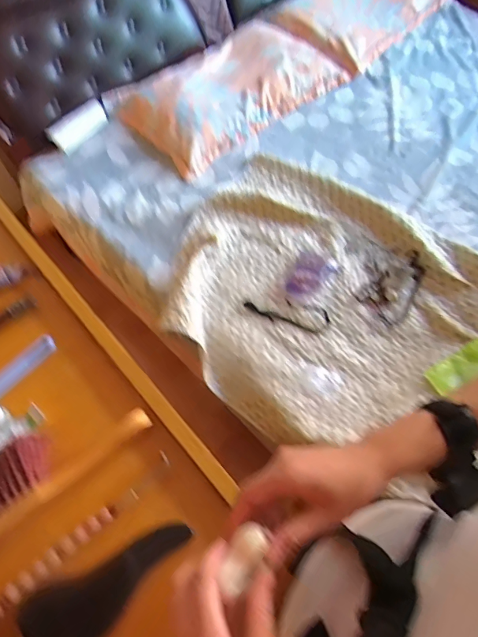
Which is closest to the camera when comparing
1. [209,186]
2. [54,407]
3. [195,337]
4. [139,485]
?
[139,485]

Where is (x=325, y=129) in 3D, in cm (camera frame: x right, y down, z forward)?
(26.5, -58.1, 131.3)

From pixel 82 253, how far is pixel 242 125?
620 mm

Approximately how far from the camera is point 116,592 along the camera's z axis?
17.71 inches

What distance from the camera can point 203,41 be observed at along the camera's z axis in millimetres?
1420

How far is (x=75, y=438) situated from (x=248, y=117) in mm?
1106

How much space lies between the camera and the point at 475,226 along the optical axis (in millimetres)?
1200

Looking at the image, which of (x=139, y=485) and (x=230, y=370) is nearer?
(x=139, y=485)

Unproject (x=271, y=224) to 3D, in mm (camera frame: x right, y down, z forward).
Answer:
(90, -259, 1178)

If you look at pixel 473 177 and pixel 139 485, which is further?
pixel 473 177

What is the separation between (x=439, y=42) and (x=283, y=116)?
62.4cm

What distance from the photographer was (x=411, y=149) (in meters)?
1.296

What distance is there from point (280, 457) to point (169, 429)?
0.643ft

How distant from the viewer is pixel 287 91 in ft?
4.351

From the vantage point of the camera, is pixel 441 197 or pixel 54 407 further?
pixel 441 197

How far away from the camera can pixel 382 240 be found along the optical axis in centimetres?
117.1

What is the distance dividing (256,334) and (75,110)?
0.903 m

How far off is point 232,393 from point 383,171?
79.9cm

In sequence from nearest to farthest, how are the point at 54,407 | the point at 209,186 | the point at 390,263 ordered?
the point at 54,407 < the point at 390,263 < the point at 209,186

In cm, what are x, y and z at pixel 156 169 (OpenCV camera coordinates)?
(-24.4, -44.0, 126.5)

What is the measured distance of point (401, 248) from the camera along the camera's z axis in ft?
3.773

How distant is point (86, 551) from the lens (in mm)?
448

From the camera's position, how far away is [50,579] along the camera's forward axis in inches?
17.08
